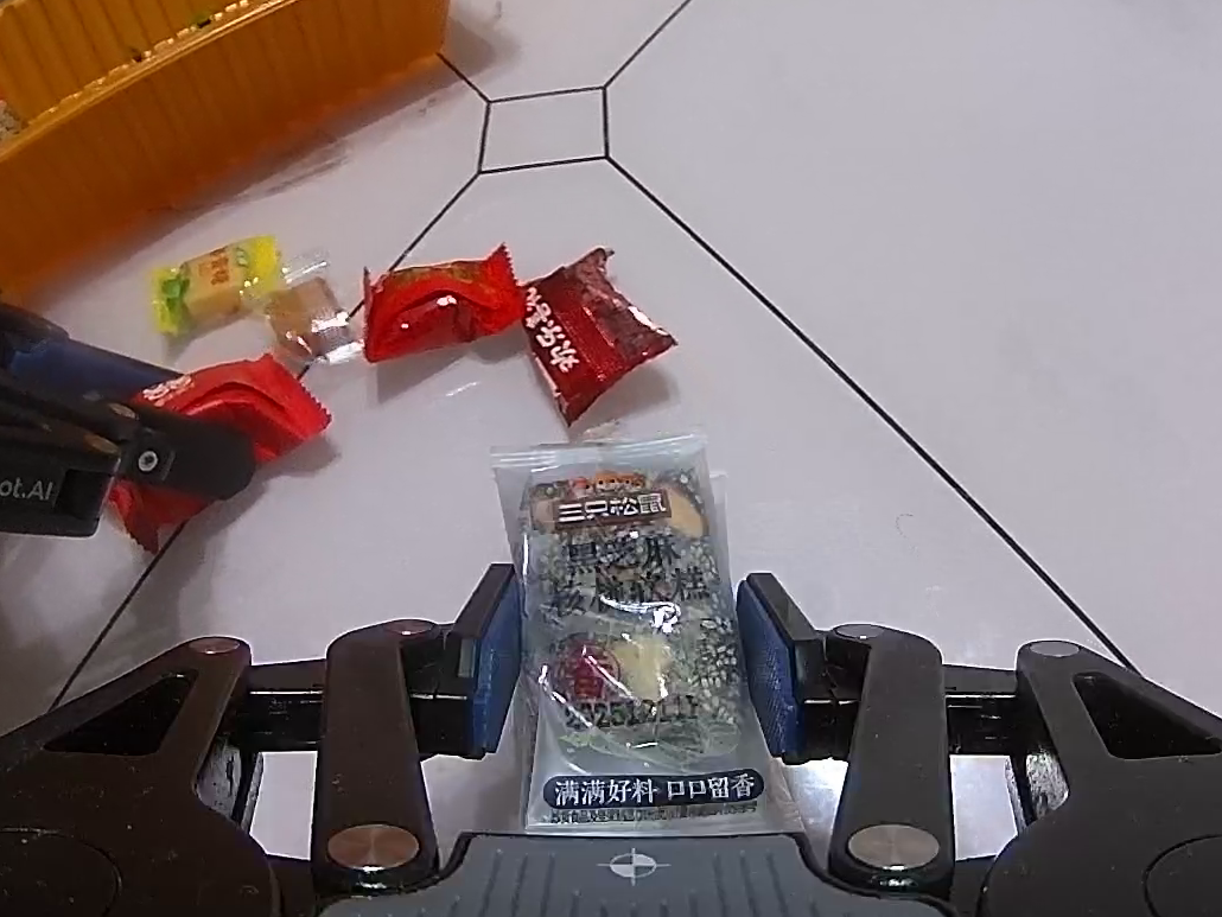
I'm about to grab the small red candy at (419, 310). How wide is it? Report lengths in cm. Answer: Approximately 2.3cm.
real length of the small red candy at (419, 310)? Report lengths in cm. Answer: Approximately 4.4cm.
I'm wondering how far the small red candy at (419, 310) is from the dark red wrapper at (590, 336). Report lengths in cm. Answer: Approximately 4.9cm.
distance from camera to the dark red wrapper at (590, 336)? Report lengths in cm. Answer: Approximately 22.9cm.
